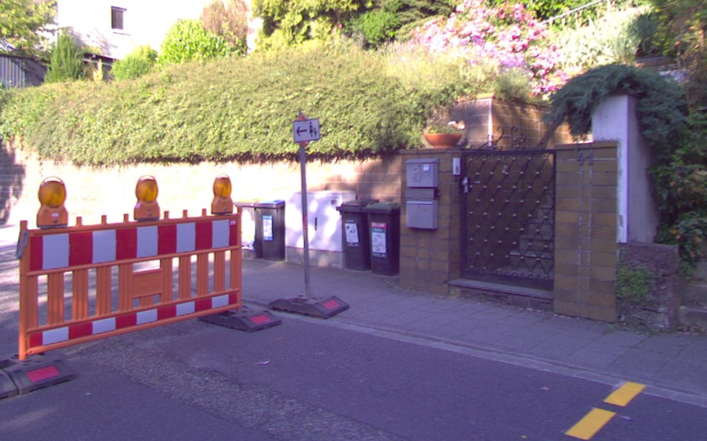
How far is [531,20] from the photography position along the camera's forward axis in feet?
33.3

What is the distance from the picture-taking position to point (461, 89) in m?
8.04

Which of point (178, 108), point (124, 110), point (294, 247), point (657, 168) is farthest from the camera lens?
point (124, 110)

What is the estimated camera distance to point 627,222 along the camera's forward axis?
19.5ft

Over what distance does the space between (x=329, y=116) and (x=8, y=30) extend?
16840mm

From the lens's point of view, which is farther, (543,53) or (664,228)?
(543,53)

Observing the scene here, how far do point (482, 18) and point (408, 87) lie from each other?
259 cm

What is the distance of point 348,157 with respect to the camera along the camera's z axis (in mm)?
9243

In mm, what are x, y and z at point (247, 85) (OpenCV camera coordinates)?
(-1794, -2210, 10431)

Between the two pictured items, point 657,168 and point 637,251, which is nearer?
point 637,251

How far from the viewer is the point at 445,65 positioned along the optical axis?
8.11 meters

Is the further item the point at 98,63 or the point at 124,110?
the point at 98,63

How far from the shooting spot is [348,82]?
8840 millimetres

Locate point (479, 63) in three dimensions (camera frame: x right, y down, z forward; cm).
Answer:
(161, -197, 817)

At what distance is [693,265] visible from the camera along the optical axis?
605 centimetres

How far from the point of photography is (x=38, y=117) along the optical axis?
1484 cm

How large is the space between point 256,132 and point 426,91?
2.96 meters

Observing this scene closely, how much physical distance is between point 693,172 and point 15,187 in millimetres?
15215

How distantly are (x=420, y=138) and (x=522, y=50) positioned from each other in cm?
247

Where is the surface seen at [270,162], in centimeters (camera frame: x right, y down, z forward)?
(-136, -92, 1026)

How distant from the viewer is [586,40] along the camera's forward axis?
11.8 meters

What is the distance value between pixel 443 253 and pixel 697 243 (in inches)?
96.2

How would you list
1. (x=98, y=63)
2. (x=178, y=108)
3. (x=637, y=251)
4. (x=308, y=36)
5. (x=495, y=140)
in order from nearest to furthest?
(x=637, y=251)
(x=495, y=140)
(x=178, y=108)
(x=308, y=36)
(x=98, y=63)
